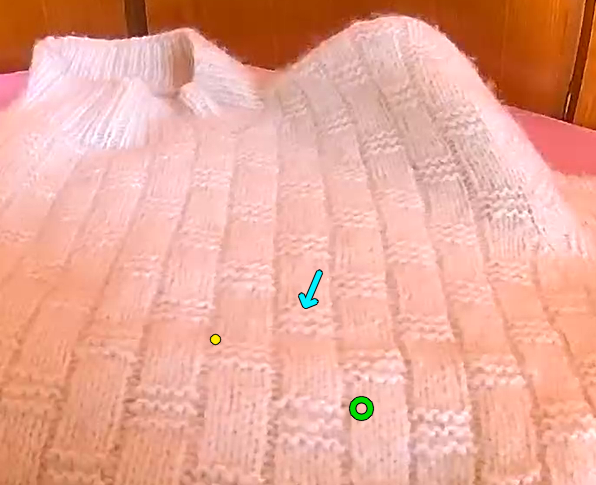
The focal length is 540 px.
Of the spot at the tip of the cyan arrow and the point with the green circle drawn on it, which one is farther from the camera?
the spot at the tip of the cyan arrow
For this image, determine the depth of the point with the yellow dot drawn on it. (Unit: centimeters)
15.6cm
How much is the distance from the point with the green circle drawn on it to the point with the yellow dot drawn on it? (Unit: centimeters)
4.8cm
